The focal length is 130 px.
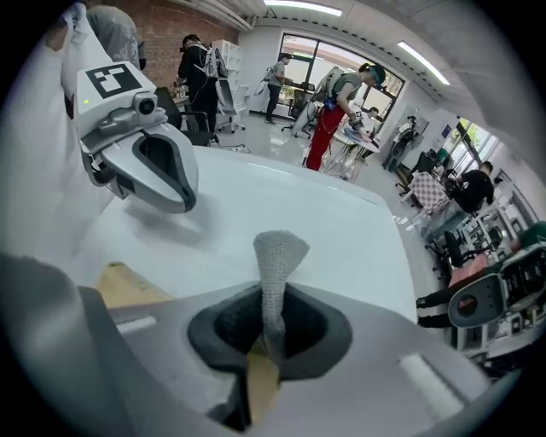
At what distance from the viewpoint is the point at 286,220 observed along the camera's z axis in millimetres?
199

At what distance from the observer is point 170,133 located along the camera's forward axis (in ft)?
0.353

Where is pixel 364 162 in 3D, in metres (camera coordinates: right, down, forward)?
(2.171, -1.312, 2.559)

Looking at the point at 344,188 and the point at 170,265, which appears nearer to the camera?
the point at 170,265

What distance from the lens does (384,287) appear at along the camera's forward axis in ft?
0.500

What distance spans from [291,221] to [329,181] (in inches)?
6.19

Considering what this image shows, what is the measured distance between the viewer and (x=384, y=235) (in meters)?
0.213

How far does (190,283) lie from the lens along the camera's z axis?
0.417ft

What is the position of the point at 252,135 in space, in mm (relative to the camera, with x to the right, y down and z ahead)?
(-450, -1693, 2362)

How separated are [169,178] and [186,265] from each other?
10.7 cm

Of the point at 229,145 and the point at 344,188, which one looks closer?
the point at 344,188

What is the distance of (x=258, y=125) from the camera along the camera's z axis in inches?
108.20

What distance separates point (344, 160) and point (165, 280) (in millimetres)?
2911

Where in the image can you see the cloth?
(277, 265)

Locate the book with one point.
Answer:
[128, 287]

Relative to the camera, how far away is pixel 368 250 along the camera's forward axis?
188mm

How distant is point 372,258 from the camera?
0.181 meters

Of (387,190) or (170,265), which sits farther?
(387,190)

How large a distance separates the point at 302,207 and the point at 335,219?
6.4 cm
